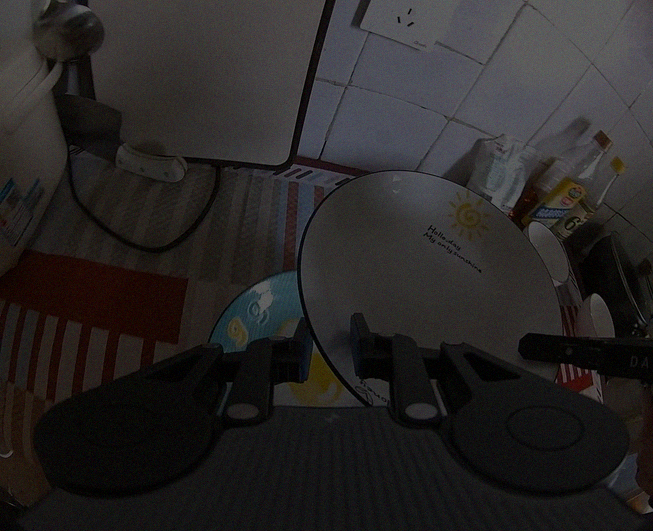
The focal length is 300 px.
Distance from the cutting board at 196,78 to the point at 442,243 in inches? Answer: Approximately 11.7 inches.
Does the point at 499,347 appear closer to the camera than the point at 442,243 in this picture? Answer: Yes.
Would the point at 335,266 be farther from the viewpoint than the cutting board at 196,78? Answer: No.
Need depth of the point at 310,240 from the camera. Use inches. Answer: Approximately 6.7 inches.
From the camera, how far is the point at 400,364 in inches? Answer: Approximately 3.2 inches.
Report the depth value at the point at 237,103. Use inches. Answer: Approximately 11.9 inches.
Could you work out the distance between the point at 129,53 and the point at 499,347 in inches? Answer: Approximately 17.3 inches.
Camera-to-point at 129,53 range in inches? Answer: Approximately 8.9 inches.
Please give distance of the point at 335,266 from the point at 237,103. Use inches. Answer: Approximately 9.5 inches.
